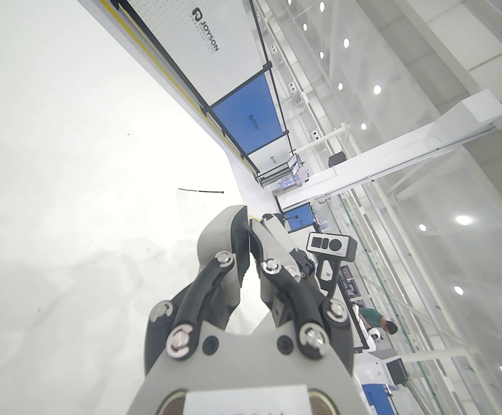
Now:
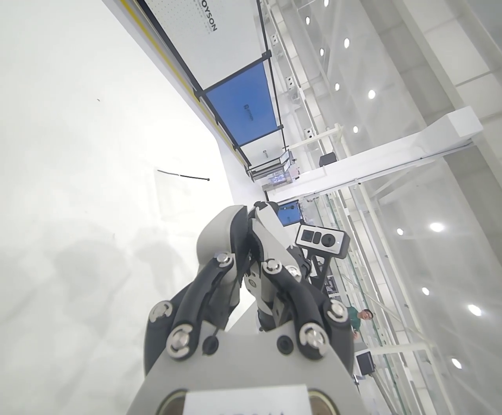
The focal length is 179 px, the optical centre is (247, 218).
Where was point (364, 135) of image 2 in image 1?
[373, 131]
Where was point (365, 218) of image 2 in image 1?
[383, 216]
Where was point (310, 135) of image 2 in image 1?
[316, 137]
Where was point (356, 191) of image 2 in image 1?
[370, 188]
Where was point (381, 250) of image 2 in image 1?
[404, 248]
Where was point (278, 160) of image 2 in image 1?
[286, 165]
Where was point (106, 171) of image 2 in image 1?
[137, 194]
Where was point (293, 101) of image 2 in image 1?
[297, 105]
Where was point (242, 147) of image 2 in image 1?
[250, 156]
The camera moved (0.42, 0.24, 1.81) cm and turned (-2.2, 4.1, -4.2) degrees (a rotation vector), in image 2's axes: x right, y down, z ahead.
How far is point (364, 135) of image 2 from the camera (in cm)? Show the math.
Same point in image 1: (373, 131)
Lens distortion: small
Without the rotation = (373, 131) rotated by (2.2, -4.1, 4.2) degrees = (363, 136)
Parallax in x = 363 − 364 = -1 px, too small to triangulate
Estimated depth ≈ 362.6 cm
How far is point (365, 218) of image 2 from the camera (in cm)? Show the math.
Same point in image 1: (383, 216)
Lens distortion: small
Without the rotation = (383, 216) rotated by (2.2, -4.1, 4.2) degrees = (364, 218)
Parallax in x = 364 − 365 = -1 px, too small to triangulate
Estimated depth ≈ 417.5 cm
